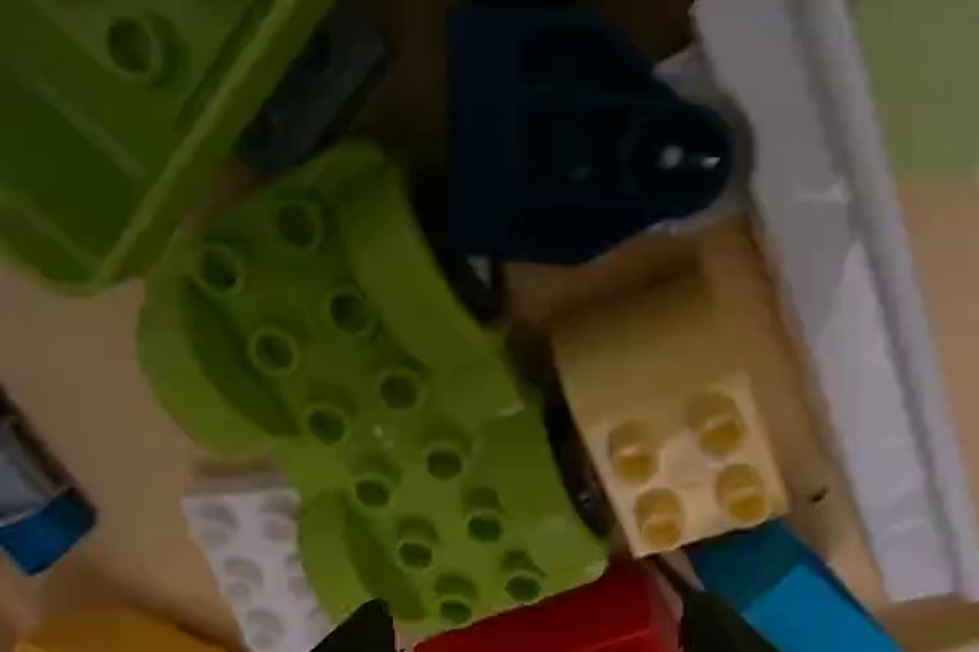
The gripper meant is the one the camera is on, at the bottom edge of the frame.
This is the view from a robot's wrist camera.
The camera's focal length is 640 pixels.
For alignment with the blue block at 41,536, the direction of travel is left.
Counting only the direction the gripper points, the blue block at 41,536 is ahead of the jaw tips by 4.9 centimetres.
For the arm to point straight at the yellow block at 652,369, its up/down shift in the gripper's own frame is 2.6 centimetres up.
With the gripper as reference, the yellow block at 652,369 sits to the right.
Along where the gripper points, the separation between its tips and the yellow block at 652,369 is 3.7 centimetres.
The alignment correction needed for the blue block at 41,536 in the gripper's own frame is 11.6 centimetres left and 2.1 centimetres down.
